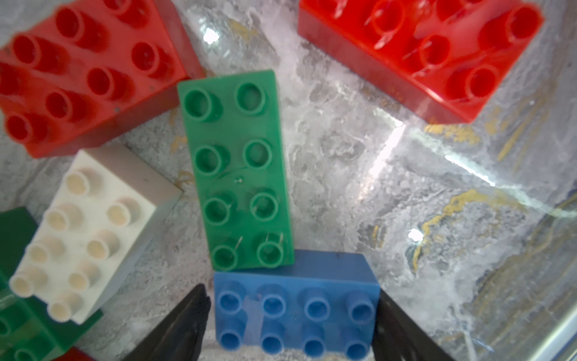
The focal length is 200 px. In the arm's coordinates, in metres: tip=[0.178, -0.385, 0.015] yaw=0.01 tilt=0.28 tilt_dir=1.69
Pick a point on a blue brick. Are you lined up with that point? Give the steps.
Blue brick: pixel (305, 306)
Spot straight below the gripper: (286, 292)
Error right in the picture: about 0.007 m
Error up in the picture: about 0.011 m, ignoring height (the point only appears below the landing spot because of the viewpoint)
Picture right, in the arm's axes = (cos(yaw), sin(yaw)) = (cos(0.01), sin(0.01)) = (1.000, 0.010)
Picture up, in the arm's axes = (-sin(yaw), cos(yaw)) = (-0.010, 1.000)
Move = error right * picture right + error up * picture up = 0.007 * (1.000, 0.010) + 0.011 * (-0.010, 1.000) = (0.007, 0.011) m
New position = tip + move = (0.178, -0.385) + (0.007, 0.011) = (0.185, -0.374) m
Length of the move = sqrt(0.007^2 + 0.011^2) = 0.013 m
Lined up (within 0.02 m)? 0.013 < 0.02, so yes
